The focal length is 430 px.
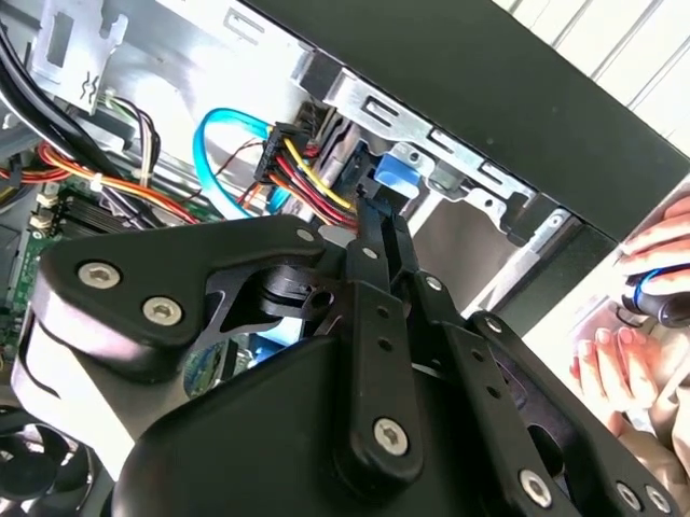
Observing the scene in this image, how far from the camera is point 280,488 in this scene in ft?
0.189

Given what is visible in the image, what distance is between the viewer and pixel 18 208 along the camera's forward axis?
1.044 feet

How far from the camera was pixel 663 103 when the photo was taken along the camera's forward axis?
308mm

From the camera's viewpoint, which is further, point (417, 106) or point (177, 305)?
point (417, 106)

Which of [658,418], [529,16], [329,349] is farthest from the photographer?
[658,418]

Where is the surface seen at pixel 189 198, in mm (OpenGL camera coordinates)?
(-116, 43, -319)

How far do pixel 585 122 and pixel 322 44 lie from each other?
0.086 meters

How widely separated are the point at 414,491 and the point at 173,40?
295 millimetres

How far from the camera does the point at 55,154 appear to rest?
212 mm

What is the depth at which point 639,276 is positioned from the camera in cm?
35.8

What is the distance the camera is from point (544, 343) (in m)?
0.423

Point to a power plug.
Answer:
(270, 155)

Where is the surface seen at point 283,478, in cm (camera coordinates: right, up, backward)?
(-0.8, -3.1, -5.9)

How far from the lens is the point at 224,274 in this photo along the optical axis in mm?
90

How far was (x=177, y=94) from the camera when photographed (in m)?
0.289

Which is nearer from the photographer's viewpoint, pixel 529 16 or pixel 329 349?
pixel 329 349

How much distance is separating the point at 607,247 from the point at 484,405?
112 mm

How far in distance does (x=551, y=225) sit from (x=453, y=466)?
0.381ft
